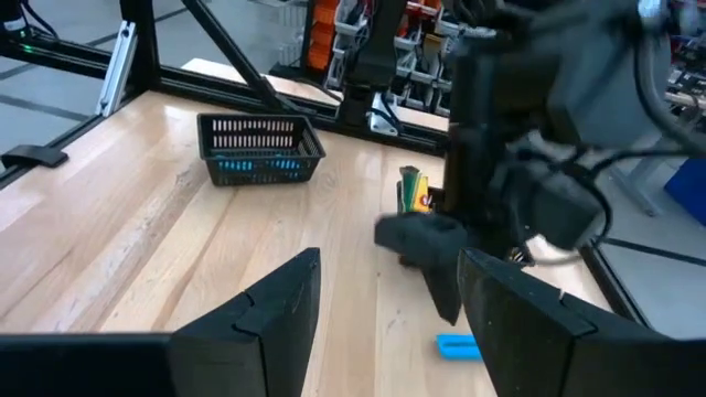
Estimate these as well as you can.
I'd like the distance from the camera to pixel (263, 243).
Around 16.0 in.
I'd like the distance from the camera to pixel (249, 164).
Around 17.7 in.
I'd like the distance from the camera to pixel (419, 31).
Around 93.1 in.
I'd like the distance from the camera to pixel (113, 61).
Around 21.1 in.
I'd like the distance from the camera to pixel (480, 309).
Around 3.6 in.
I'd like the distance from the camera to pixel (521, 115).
Around 8.3 in.
